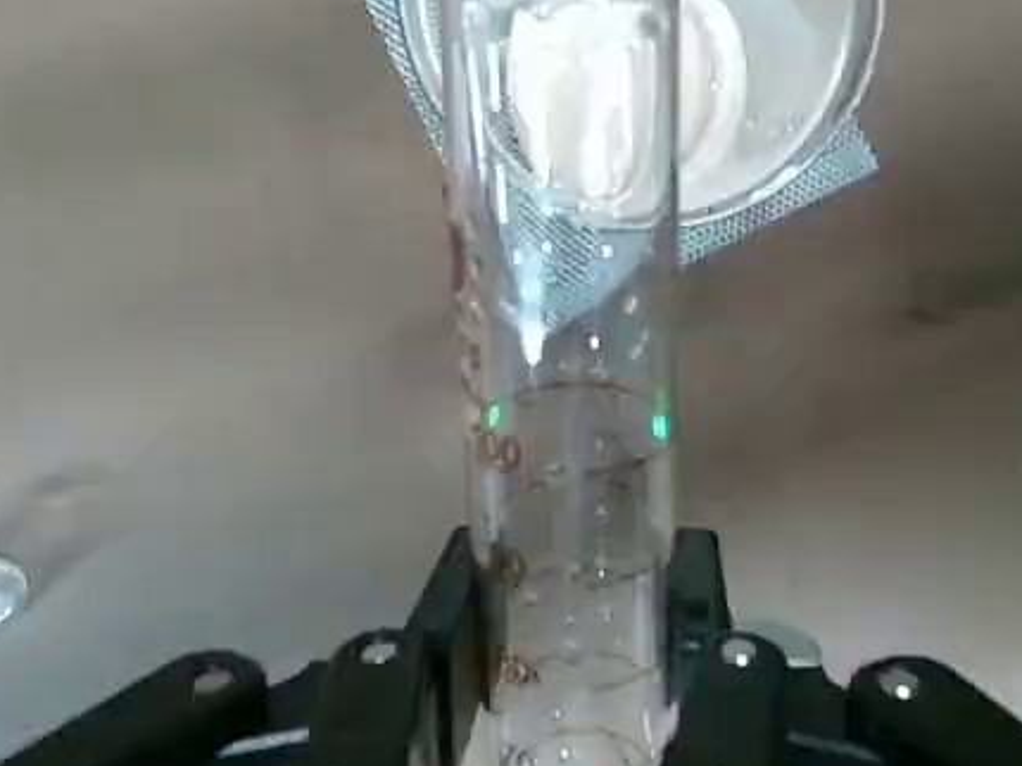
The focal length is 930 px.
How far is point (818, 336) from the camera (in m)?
0.434
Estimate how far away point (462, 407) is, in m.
0.415
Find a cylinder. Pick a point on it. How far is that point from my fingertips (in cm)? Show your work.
Where the fingertips would meet: at (587, 576), depth ≈ 15.6 cm
Cylinder: at (562, 72), depth ≈ 12.0 cm
Forward = object depth - fingertip depth = 12.0 - 15.6 = -3.6 cm
Right of the fingertips ≈ -0.1 cm
Down from the fingertips ≈ -7.7 cm
Straight-line distance = √(forward² + right² + down²) = √((-3.6)² + (-0.1)² + (-7.7)²) = 8.5 cm
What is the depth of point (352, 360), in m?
0.409
